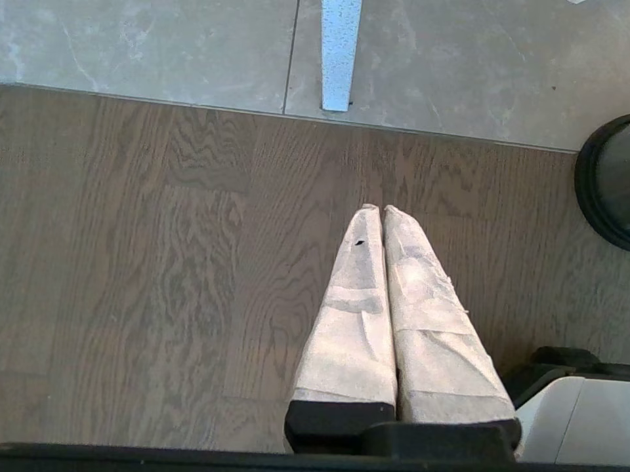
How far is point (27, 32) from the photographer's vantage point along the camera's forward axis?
72.3 centimetres

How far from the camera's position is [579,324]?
2.153ft

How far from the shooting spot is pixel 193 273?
0.670m

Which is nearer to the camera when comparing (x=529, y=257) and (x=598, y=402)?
(x=598, y=402)

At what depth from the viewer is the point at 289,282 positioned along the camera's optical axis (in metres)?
0.668

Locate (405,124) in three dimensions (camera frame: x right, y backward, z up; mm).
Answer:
(151, -700, 183)

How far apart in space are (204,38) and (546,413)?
0.722 metres

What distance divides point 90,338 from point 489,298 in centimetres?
61.9

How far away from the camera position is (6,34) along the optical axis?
2.371ft

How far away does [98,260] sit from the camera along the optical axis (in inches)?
26.58

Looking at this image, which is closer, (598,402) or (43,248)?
(598,402)

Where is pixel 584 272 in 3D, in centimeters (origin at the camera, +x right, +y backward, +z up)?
(43.9, -66.6, -5.9)

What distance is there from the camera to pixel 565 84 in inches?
27.74

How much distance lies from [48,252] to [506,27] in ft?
2.742

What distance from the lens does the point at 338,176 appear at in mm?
691

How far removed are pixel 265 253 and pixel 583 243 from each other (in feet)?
1.698

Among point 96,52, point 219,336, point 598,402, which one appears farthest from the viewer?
point 96,52

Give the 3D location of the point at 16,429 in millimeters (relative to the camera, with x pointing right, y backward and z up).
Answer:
(-441, -652, -288)

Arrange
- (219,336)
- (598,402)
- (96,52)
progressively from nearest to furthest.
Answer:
1. (598,402)
2. (219,336)
3. (96,52)

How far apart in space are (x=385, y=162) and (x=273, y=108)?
202mm

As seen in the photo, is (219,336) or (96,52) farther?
(96,52)

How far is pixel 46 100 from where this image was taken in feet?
2.322

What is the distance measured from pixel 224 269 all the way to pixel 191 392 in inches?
7.50
